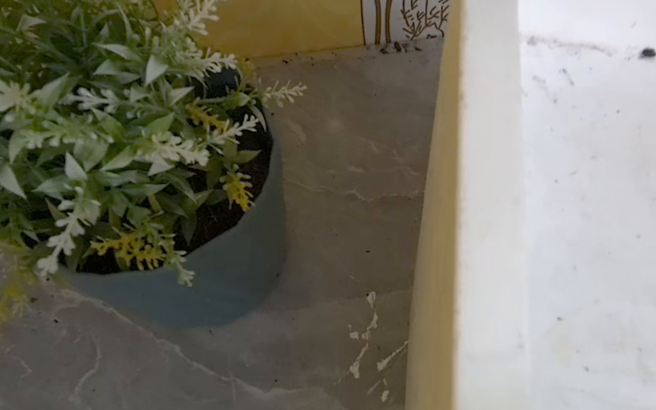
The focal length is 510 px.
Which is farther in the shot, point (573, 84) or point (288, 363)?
point (288, 363)

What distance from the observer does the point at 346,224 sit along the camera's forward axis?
1.383ft

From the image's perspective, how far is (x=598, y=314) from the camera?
117mm

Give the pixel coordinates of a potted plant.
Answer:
(54, 108)

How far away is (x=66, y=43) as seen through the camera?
27.2 centimetres

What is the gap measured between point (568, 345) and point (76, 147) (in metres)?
0.207

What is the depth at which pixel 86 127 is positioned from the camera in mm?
233

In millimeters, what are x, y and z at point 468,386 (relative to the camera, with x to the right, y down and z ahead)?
(23, 29, 82)

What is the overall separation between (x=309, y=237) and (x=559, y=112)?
0.944 feet

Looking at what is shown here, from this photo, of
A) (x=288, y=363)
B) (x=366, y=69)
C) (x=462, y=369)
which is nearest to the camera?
(x=462, y=369)

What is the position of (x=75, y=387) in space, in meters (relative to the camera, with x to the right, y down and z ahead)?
(-0.155, 0.113, 0.378)

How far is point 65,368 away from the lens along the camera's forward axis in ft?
1.262

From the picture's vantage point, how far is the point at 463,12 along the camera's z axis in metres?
0.124

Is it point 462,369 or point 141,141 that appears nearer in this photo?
point 462,369

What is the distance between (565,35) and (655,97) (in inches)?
1.38

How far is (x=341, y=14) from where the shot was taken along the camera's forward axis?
0.501 meters

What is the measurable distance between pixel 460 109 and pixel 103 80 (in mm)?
191

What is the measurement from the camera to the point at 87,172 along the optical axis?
24.5 cm
